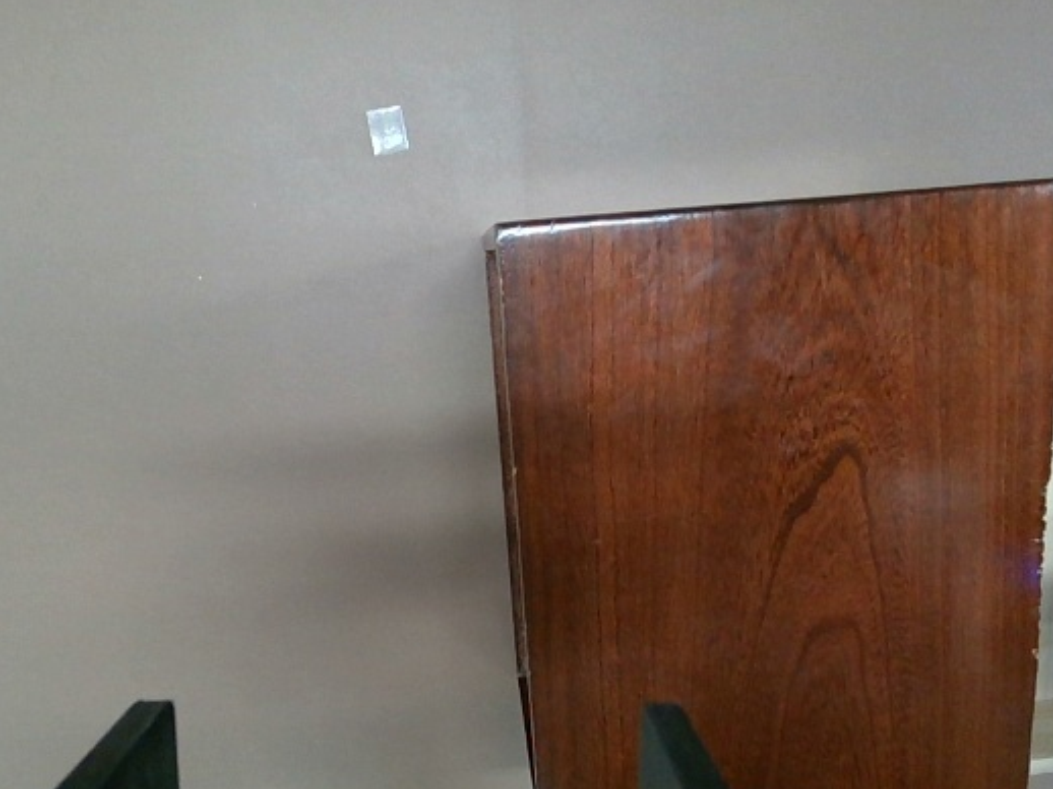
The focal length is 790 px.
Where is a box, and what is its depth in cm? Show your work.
Position in the image: (779, 517)
Endpoints: (509, 554), (1044, 512)
Span in pixels = √((1044 - 509)² + (554 - 512)²) = 537 px
Real span ≈ 25.8 cm
Distance from the camera = focal length × real span / span in pixels = 790 × 25.8 / 537 = 38.0 cm
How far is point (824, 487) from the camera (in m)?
0.371
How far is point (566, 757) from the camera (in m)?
0.398
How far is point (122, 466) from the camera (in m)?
0.584
